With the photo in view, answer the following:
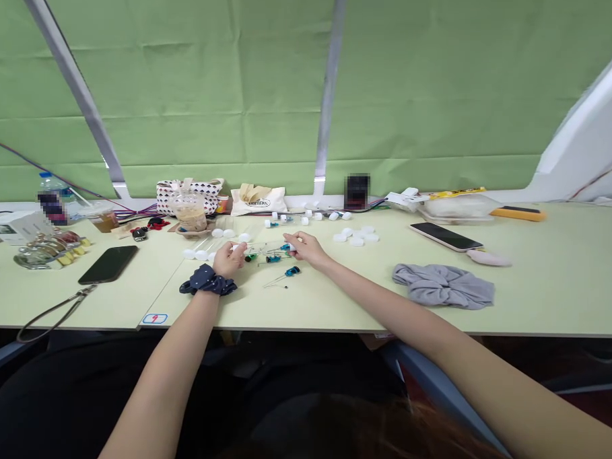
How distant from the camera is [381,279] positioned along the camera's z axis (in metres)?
0.484

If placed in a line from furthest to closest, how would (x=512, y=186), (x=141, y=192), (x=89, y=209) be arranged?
(x=512, y=186) → (x=141, y=192) → (x=89, y=209)

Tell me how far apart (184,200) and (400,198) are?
2.198ft

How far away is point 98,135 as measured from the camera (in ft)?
2.031

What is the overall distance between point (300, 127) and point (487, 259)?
0.675 m

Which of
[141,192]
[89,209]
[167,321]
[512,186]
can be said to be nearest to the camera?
[167,321]

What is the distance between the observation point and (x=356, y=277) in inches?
15.23

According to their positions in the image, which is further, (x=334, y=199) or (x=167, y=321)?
(x=334, y=199)

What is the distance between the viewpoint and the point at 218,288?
355 millimetres

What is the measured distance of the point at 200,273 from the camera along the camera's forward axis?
14.18 inches

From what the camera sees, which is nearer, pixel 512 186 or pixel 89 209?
pixel 89 209

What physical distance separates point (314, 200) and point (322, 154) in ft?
0.690

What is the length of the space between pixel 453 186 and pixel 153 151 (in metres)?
1.093

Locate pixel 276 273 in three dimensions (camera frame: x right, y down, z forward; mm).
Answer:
(-66, 130, 471)

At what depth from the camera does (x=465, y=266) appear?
0.556 m

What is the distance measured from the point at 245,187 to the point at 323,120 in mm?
376

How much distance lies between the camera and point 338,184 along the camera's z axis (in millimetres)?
805

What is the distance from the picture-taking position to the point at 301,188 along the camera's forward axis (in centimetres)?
78.8

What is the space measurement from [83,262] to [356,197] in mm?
891

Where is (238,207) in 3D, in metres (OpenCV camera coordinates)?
(-0.244, -0.107, 0.746)

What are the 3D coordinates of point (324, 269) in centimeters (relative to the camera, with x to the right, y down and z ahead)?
(3.1, 9.6, 40.6)

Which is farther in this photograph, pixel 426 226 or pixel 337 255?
pixel 426 226

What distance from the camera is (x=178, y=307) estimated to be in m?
0.362
